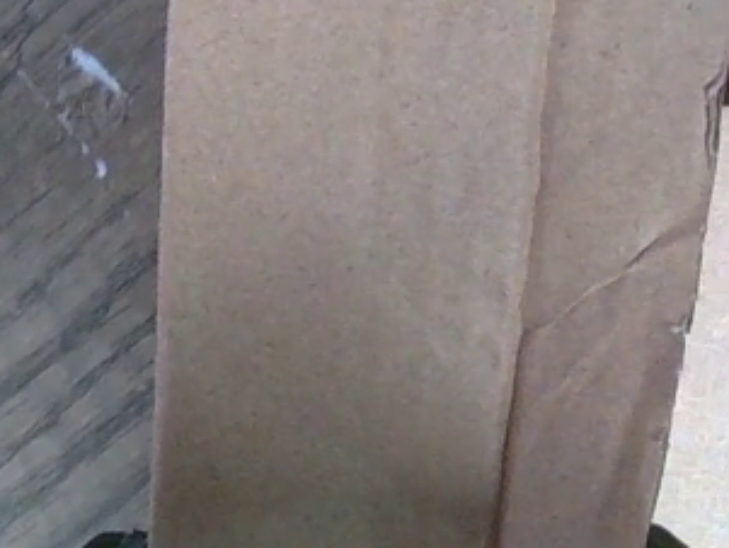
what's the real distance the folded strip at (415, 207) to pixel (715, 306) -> 11.7 cm.
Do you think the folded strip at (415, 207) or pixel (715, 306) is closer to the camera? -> The folded strip at (415, 207).
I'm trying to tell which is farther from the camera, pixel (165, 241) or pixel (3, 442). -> Pixel (3, 442).
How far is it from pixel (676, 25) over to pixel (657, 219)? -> 1.7 cm.
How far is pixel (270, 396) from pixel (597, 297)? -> 3.0 cm.
